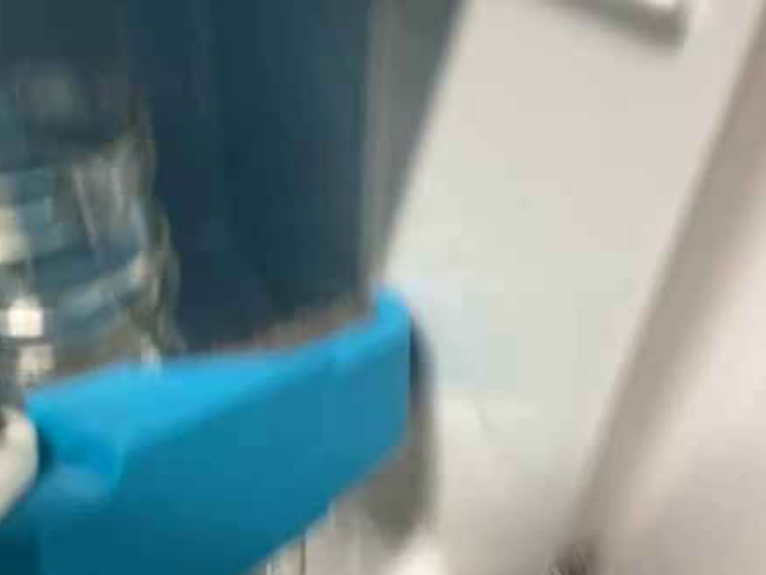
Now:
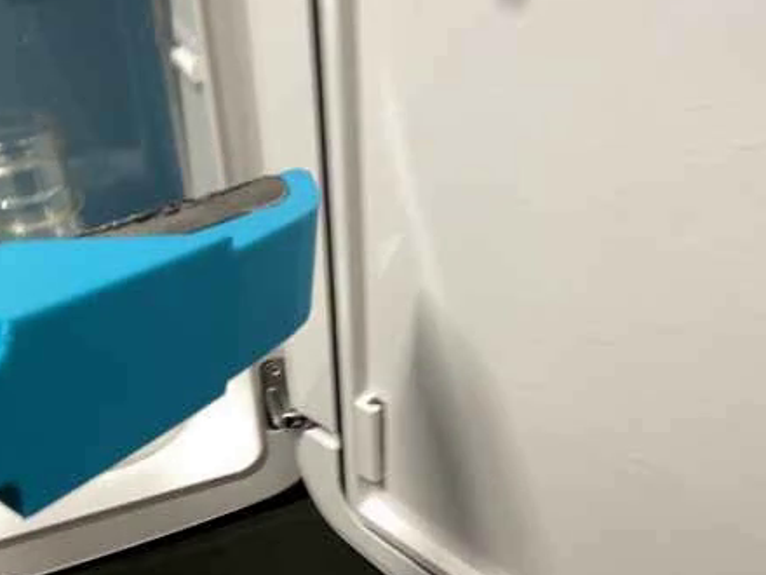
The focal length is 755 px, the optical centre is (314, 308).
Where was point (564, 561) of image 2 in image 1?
out of view
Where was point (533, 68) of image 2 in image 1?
out of view
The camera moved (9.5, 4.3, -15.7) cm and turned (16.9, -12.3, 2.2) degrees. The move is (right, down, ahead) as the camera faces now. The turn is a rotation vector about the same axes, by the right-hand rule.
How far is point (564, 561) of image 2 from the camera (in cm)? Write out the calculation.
In image 1: out of view, so can't triangulate
Depth by eye ≈ 22.3 cm
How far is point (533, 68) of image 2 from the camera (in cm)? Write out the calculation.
In image 1: out of view, so can't triangulate
Depth by eye ≈ 16.8 cm
